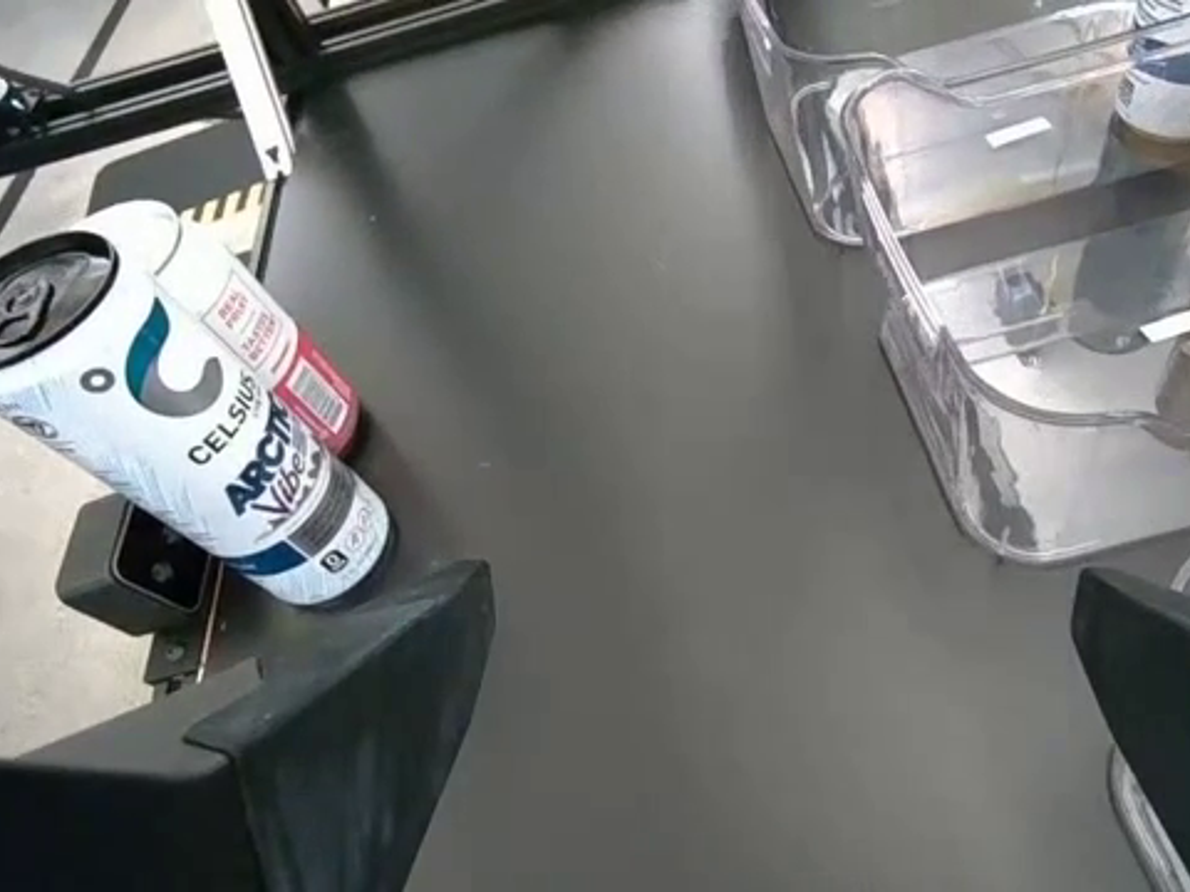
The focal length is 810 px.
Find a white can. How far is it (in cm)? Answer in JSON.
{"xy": [68, 345], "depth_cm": 21.9}
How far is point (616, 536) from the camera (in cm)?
33.5
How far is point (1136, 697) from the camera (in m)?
0.095
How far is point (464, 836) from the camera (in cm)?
28.1
